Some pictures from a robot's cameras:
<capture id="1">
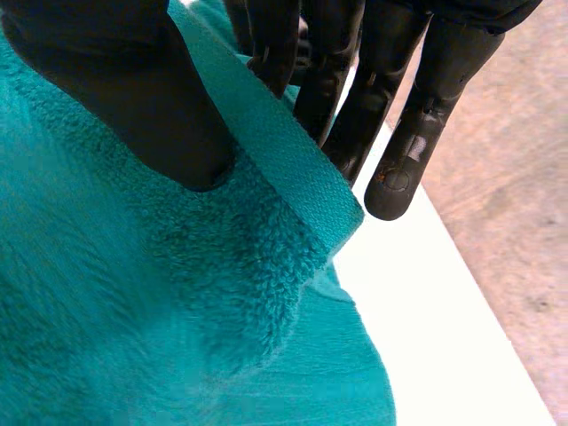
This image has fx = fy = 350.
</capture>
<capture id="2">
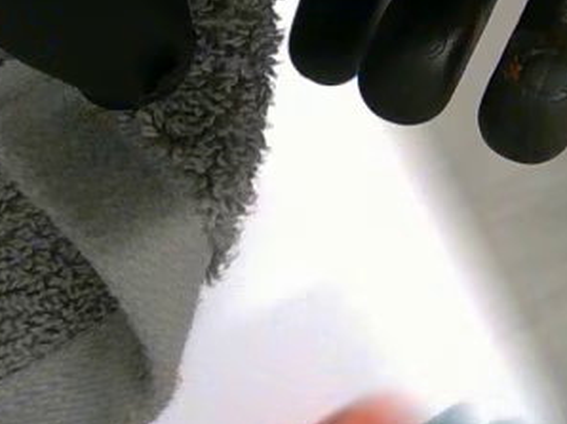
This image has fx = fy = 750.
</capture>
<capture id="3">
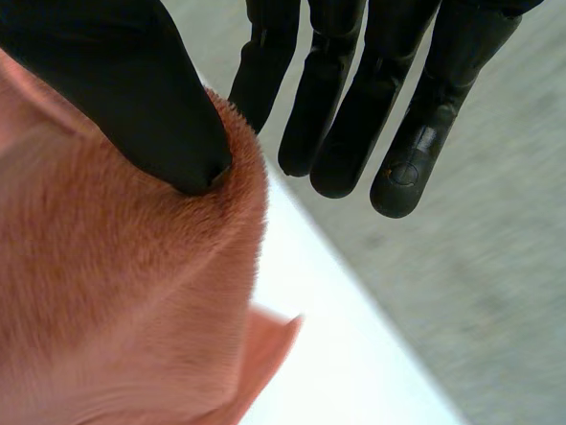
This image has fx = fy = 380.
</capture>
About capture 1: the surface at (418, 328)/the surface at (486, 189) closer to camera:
The surface at (418, 328)
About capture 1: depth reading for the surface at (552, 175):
0.581 m
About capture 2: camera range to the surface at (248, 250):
0.372 m
